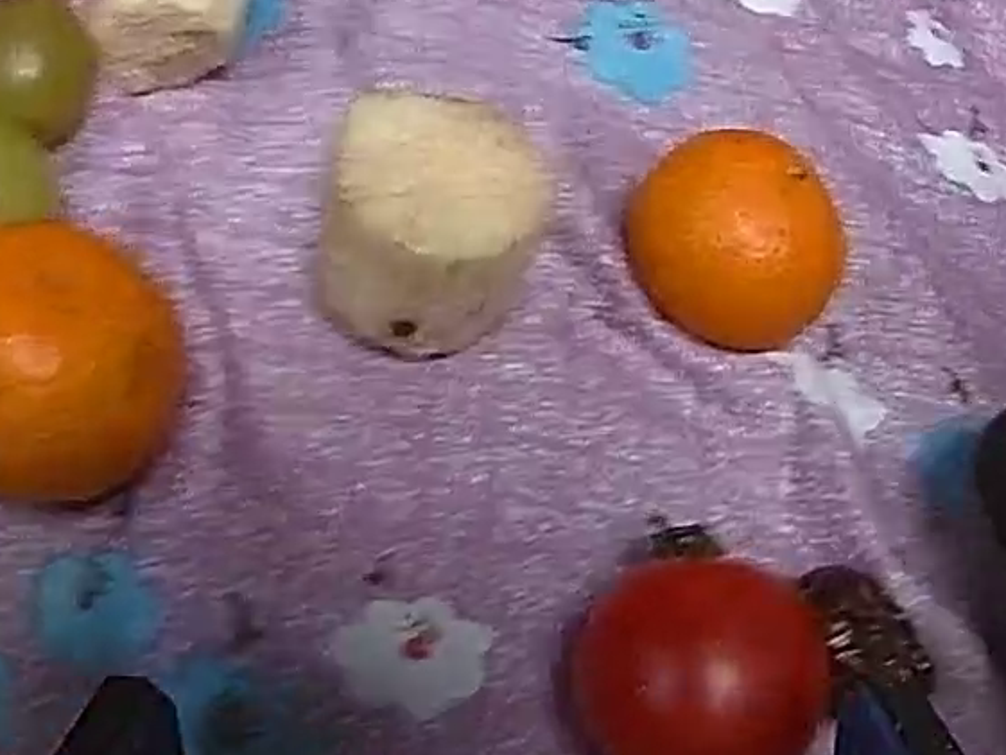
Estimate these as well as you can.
1. Which way should the camera pan to bring the red tomato located at (696, 664) to the centre of the view, right or left?
right
2. Shifting the beige chunk located at (436, 210) which way, left or right in the camera view, would widen the horizontal gap between it and the red tomato located at (696, 664)?
left
